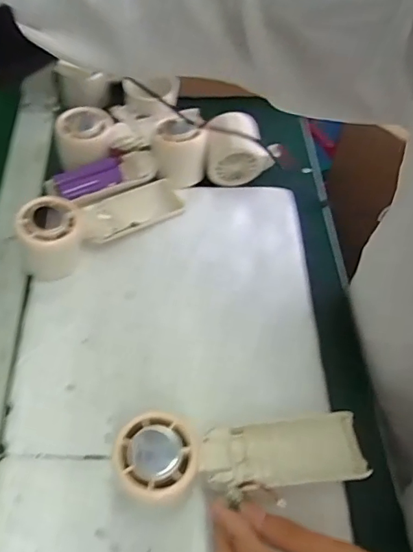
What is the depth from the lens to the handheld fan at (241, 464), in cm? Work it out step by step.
Opposite edges: (112, 457), (365, 459)
Physical span across the view: about 16.9 cm
Span in the image = sqrt((365 - 112)^2 + (459 - 457)^2) = 253 px
Focal length: about 480 px
Distance from the camera = focal length * physical span / span in the image = 480 * 16.9 / 253 = 32.1 cm
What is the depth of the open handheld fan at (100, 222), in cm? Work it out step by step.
Opposite edges: (23, 264), (170, 182)
Physical span across the view: about 15.7 cm
Span in the image = sqrt((170 - 23)^2 + (264 - 182)^2) = 168 px
Distance from the camera = focal length * physical span / span in the image = 480 * 15.7 / 168 = 44.9 cm
